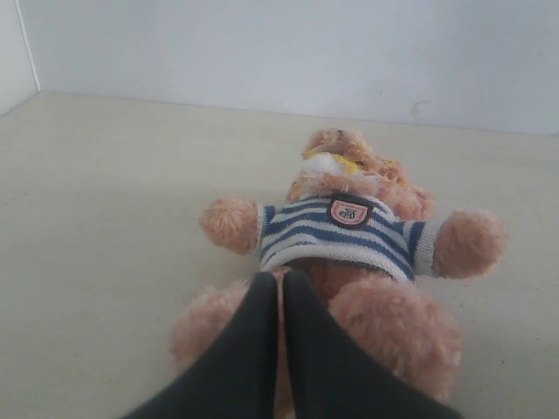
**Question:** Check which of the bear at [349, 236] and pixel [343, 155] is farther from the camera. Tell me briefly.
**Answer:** It's pixel [343, 155].

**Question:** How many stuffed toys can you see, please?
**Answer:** There is one stuffed toy.

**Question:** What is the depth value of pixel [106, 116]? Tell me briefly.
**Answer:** That's 0.627 meters.

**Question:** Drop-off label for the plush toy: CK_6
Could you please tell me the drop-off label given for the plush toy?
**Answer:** CK_6

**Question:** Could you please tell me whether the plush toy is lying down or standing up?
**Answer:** Lying on its back

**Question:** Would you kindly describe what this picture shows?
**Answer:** A pinkish plush toy in a blue and white striped top lies on a plain, light-coloured surface, with dark gripper fingers in the foreground.

